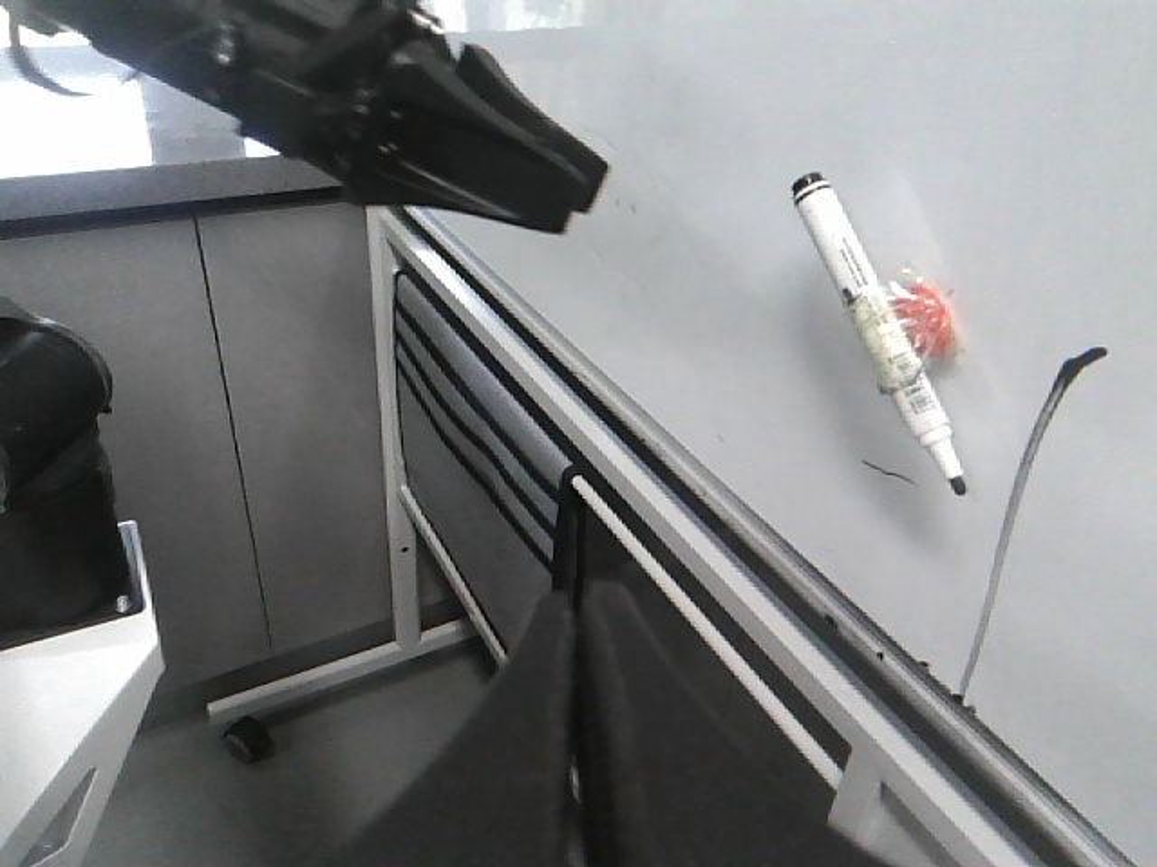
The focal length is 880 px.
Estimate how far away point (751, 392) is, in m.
0.445
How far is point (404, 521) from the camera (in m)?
1.191
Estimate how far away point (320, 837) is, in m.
1.159
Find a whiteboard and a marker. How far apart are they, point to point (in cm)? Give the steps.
Whiteboard: pixel (982, 134), depth ≈ 30.2 cm
Marker: pixel (901, 374), depth ≈ 33.2 cm
Gap across the image ≈ 8.2 cm
Depth gap = 33.2 - 30.2 = 3.0 cm
Distance = sqrt(gap across the image^2 + depth gap^2) = sqrt(8.2^2 + 3.0^2) = 8.7 cm
